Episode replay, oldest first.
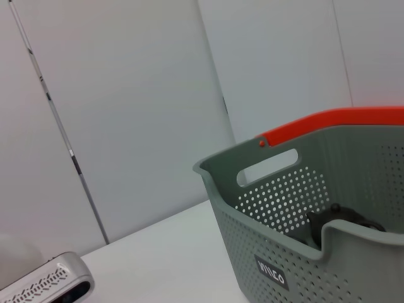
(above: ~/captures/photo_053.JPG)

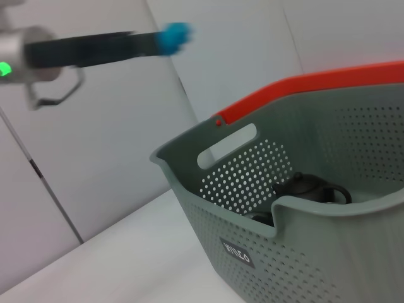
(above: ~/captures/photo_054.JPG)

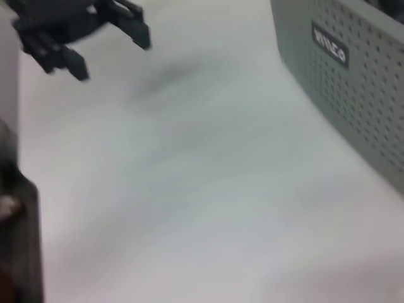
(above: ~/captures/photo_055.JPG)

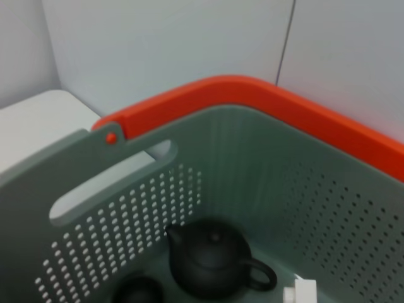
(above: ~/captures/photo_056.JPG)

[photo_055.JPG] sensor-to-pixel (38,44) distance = 36 cm
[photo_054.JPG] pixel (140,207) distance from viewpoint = 93 cm
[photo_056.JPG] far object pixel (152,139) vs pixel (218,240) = pixel (218,240)
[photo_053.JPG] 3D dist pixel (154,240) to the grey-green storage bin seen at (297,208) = 34 cm
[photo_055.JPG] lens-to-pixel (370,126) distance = 32 cm
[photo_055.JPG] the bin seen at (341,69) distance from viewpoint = 32 cm
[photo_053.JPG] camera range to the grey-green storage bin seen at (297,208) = 61 cm
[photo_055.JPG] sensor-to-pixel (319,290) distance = 31 cm
